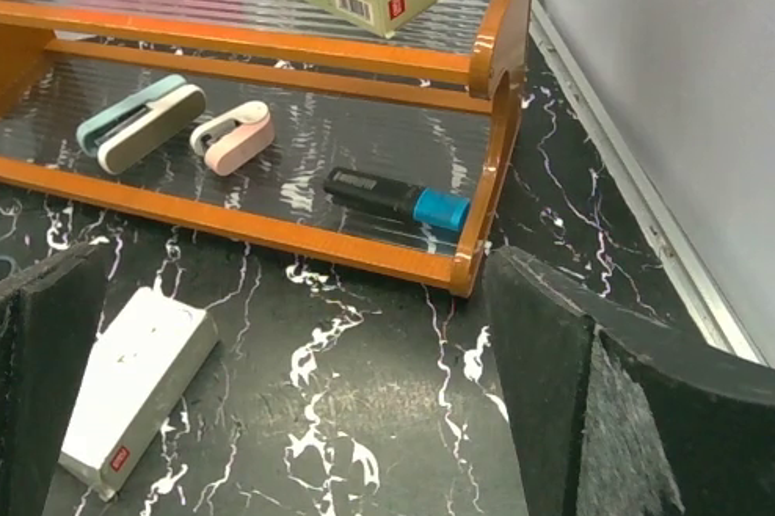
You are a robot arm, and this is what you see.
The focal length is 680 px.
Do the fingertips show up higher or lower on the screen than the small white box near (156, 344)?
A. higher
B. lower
A
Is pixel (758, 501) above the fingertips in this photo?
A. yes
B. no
B
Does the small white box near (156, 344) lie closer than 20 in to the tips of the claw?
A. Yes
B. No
A
